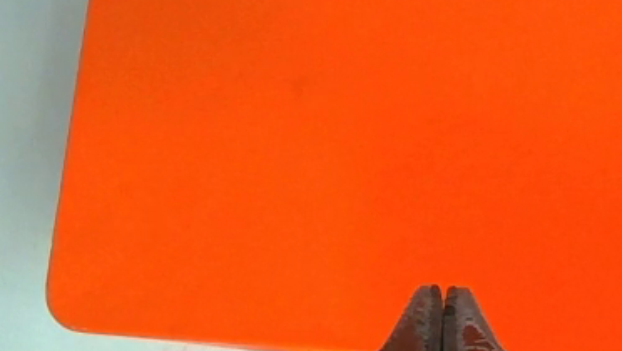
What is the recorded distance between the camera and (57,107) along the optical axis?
334 mm

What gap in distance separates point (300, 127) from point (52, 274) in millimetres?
90

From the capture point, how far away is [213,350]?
323mm

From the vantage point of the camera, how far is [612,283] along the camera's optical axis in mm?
226

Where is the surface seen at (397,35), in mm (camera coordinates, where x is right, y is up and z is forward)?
(30, 48, 251)

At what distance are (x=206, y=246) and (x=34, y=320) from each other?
0.380ft

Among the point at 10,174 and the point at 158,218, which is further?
the point at 10,174

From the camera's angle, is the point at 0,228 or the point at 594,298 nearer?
the point at 594,298

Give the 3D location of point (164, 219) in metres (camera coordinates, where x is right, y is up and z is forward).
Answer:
(-0.045, -0.015, 0.244)

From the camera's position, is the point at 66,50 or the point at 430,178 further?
the point at 66,50

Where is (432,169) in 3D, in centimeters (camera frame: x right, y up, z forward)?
(4.1, 0.2, 24.0)

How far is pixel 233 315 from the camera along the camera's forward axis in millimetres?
236

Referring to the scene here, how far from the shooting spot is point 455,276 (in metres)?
0.232

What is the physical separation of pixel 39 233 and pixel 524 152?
0.205m

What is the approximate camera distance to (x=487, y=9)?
0.820 ft

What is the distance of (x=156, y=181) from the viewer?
0.810ft

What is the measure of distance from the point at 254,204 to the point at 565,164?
0.105 metres

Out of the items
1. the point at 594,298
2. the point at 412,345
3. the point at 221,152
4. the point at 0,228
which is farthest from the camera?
the point at 0,228

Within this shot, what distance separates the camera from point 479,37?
24.8 centimetres

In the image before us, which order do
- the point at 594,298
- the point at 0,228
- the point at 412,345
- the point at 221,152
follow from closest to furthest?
the point at 412,345 < the point at 594,298 < the point at 221,152 < the point at 0,228

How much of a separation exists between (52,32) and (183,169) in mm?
129

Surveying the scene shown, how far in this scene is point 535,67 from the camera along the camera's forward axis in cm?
24.4

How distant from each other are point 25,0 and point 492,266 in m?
0.234
